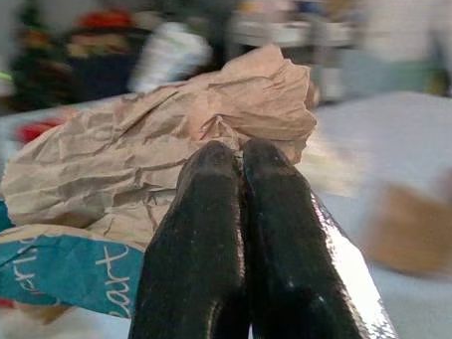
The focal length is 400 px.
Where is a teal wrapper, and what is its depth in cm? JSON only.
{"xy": [50, 266], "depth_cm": 11.2}
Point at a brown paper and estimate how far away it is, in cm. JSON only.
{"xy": [170, 143], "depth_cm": 12.8}
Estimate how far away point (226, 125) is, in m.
0.13
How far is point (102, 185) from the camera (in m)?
0.13
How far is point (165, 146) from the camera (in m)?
0.13
